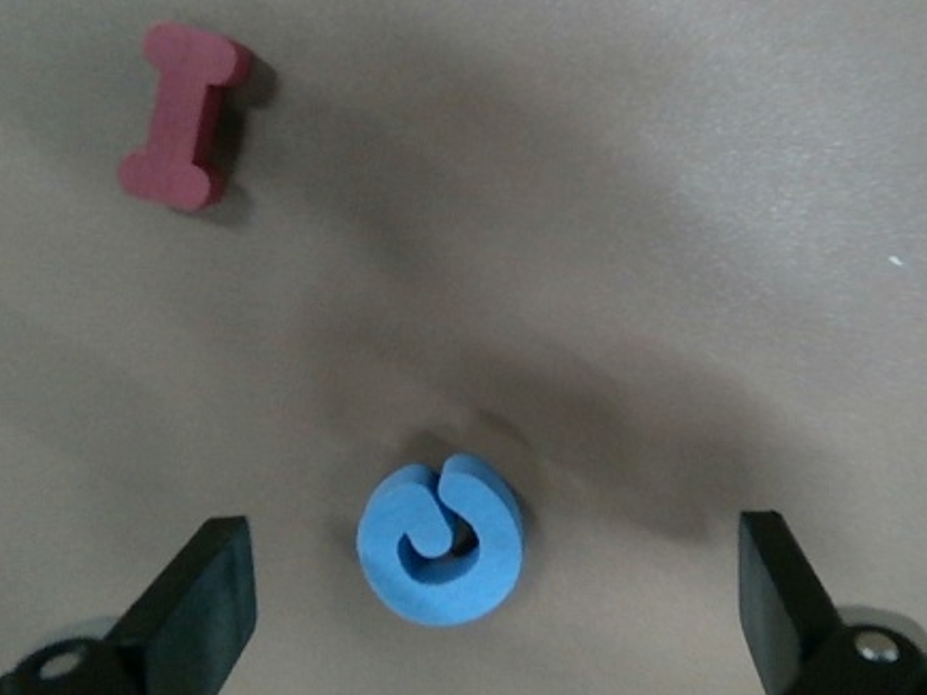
[request] What's the lateral misalignment of the blue curled letter relative to the jaws?
[reply] 12 mm left.
[request] Please tell me how far I should go up or down in the end effector's frame to center on the blue curled letter.
[reply] 5 mm down.
